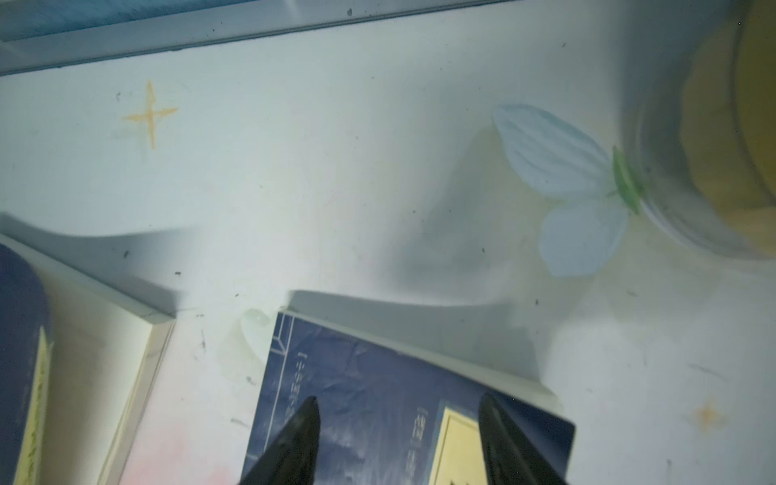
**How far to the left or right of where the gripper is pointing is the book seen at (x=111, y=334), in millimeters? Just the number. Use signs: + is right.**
-141

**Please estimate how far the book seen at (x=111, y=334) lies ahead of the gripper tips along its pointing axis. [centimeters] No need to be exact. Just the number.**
4

